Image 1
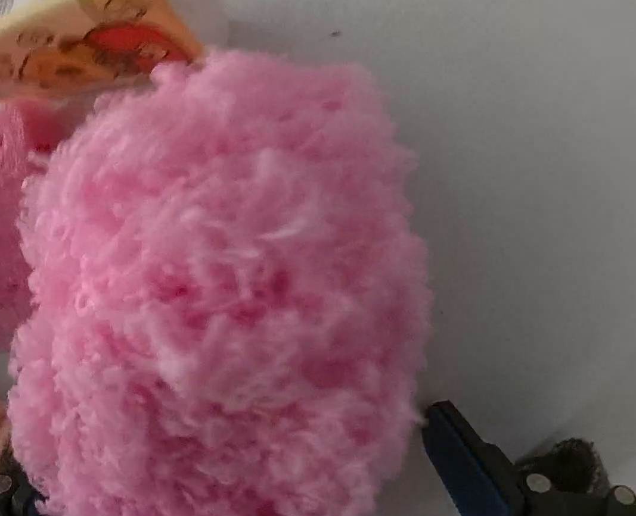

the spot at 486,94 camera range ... 89 millimetres
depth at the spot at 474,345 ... 98 millimetres
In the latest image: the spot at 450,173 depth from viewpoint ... 92 millimetres
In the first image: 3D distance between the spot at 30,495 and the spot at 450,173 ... 132 millimetres
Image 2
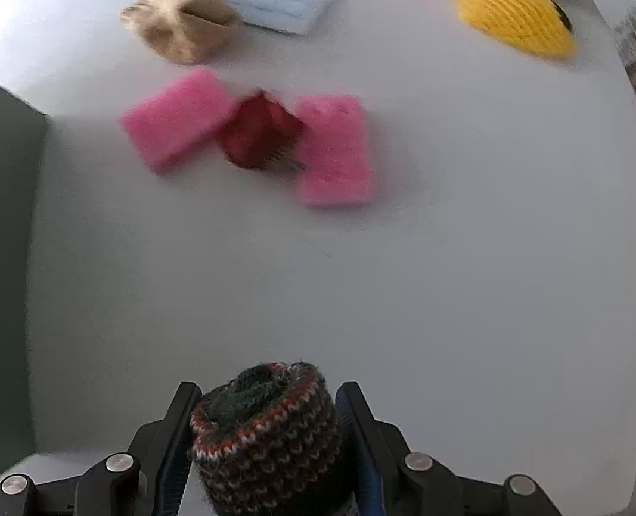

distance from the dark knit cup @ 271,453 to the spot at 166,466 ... 25 millimetres
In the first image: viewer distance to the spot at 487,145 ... 91 millimetres
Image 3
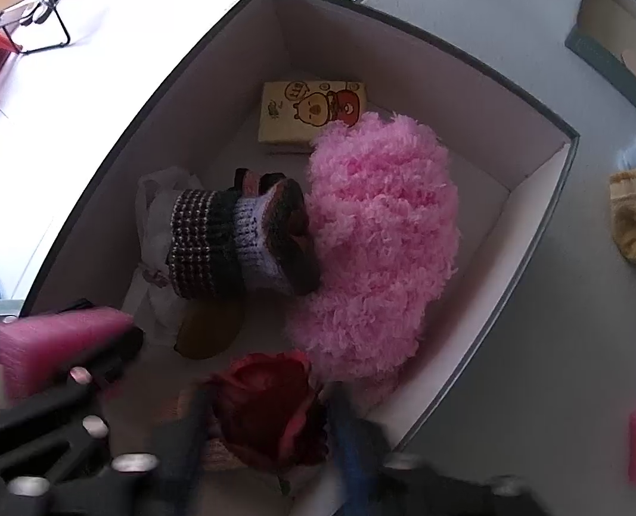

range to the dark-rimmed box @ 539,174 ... 185 millimetres
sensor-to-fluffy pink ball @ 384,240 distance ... 160 millimetres
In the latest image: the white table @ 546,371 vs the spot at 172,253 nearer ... The spot at 172,253
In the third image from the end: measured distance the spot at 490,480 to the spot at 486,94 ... 99 millimetres
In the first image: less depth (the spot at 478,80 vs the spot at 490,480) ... The spot at 490,480
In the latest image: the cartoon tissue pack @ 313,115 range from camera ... 236 millimetres
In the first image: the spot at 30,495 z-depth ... 50 millimetres
